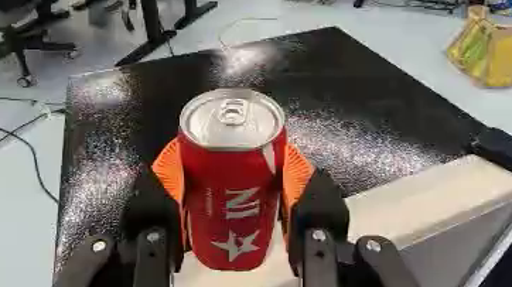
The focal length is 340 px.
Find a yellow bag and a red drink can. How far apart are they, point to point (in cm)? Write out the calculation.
Yellow bag: at (488, 47), depth ≈ 183.6 cm
Red drink can: at (234, 207), depth ≈ 17.5 cm
Difference in the image plane ≈ 143.9 cm
Depth difference = 183.6 - 17.5 = 166.1 cm
Total distance = sqrt(difference in the image plane^2 + depth difference^2) = sqrt(143.9^2 + 166.1^2) = 219.8 cm
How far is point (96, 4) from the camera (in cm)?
302.1
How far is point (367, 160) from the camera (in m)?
0.354
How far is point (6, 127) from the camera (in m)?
1.637
